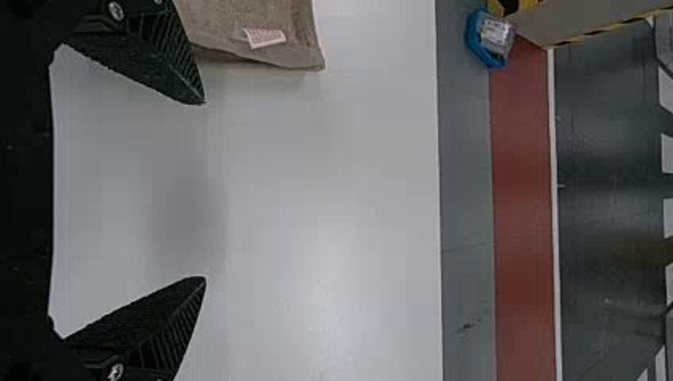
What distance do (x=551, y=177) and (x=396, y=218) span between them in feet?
8.701

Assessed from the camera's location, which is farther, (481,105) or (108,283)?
(481,105)

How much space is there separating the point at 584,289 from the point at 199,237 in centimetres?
352.2

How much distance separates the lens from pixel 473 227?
1.869 meters

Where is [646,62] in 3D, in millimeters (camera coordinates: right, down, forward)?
(3941, -1632, 4420)

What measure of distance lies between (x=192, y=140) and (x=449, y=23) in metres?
1.891

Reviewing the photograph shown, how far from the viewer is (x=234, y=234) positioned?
24.6 centimetres

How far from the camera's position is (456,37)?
1.822m

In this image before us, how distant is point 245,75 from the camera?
25.4 centimetres

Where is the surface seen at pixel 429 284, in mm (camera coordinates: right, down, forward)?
(94, 102, 367)

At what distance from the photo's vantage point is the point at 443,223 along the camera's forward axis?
67.03 inches

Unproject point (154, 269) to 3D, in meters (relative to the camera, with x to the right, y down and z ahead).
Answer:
(-0.117, 0.050, 0.215)

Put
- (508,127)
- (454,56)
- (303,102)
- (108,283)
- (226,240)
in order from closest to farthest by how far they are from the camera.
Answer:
(108,283), (226,240), (303,102), (454,56), (508,127)

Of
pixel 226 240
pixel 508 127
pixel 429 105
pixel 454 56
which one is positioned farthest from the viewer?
pixel 508 127

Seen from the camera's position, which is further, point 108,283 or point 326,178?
point 326,178

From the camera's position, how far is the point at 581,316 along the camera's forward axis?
9.267 ft

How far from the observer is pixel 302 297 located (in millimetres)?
276

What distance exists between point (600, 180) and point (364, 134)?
12.422ft

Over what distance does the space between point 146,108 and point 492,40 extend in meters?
2.029

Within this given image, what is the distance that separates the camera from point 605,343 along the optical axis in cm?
317.4

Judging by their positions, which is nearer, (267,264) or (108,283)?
(108,283)

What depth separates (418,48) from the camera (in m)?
0.369

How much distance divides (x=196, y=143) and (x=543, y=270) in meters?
2.722
